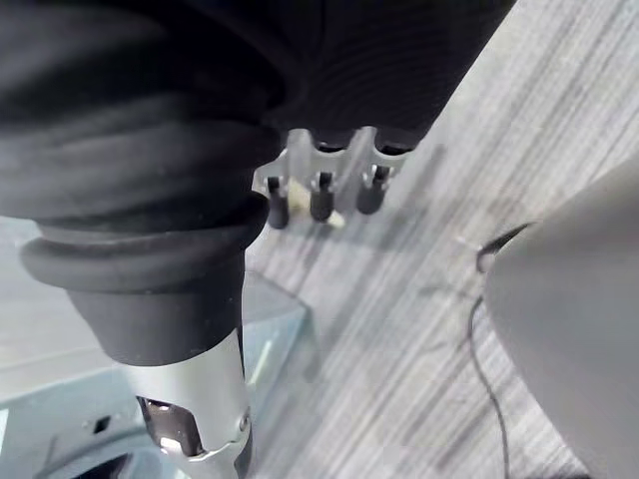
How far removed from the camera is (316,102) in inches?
2.48

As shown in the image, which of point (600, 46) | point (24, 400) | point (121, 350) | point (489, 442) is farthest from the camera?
point (489, 442)

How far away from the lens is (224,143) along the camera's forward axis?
4.5 centimetres

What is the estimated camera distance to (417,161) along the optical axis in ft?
1.904

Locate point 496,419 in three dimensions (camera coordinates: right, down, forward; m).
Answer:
(0.338, 0.308, 0.551)

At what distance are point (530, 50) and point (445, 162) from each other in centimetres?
21.6

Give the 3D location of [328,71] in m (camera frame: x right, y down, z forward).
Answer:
(0.003, -0.034, 0.057)

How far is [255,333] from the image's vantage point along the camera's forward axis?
0.488m

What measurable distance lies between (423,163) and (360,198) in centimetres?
43.3

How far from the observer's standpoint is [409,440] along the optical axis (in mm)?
611

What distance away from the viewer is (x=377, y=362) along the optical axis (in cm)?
62.9

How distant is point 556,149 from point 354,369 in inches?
21.45

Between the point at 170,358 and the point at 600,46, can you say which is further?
the point at 600,46

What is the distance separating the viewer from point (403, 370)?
0.610 metres

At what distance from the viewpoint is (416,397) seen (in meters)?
0.603

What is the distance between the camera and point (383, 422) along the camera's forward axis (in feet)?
2.068

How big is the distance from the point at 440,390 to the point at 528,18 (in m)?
0.675

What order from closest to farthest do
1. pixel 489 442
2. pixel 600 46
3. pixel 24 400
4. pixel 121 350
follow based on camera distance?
pixel 121 350 < pixel 24 400 < pixel 600 46 < pixel 489 442

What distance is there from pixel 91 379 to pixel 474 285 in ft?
1.876

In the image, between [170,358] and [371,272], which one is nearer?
[170,358]

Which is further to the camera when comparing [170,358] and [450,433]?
[450,433]

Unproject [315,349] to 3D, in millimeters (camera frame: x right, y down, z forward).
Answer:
(8, 223, 683)

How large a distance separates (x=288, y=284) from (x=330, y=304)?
11.1 cm
